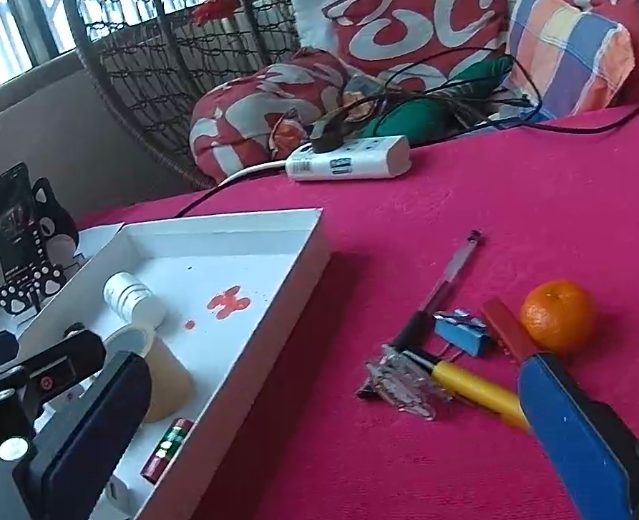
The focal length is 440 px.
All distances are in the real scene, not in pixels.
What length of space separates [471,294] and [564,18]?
1.341 ft

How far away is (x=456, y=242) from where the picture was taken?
1.005 ft

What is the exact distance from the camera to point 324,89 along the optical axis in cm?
67.1

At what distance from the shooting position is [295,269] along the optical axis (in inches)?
11.34

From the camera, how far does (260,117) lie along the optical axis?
562 millimetres

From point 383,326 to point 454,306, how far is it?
46 mm

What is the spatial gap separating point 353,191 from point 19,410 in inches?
14.05

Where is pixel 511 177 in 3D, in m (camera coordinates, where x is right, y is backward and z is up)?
(0.162, -0.342, 0.068)

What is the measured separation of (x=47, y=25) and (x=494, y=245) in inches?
36.71

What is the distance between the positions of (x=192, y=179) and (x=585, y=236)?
0.48 m

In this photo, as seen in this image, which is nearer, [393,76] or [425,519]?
[425,519]

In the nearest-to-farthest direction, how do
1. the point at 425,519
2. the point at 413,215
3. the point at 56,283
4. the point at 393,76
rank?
the point at 425,519 < the point at 413,215 < the point at 56,283 < the point at 393,76

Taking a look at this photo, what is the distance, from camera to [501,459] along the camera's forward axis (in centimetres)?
17.2

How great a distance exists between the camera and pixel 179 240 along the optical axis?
0.42 m

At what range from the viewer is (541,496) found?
0.490 ft

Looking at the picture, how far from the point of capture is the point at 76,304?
38.9 cm

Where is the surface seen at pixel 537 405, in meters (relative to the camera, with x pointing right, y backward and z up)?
(0.054, -0.096, -0.037)

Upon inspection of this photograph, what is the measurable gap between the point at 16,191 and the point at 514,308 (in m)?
0.55

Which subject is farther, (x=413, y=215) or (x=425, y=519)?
(x=413, y=215)

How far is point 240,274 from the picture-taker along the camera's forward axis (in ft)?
1.21

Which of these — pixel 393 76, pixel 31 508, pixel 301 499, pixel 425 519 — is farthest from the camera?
pixel 393 76

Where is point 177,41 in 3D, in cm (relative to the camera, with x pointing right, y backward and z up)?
(-26.7, -71.2, 39.8)

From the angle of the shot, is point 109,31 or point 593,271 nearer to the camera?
point 593,271
